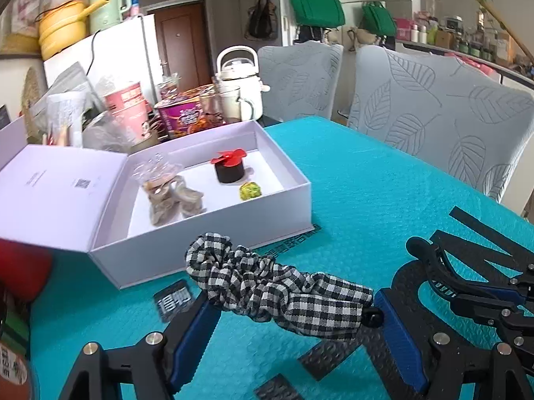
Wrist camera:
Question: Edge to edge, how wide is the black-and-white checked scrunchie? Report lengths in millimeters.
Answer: ~27 mm

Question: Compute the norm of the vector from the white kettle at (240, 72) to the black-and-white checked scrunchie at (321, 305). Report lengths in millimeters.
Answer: ~530 mm

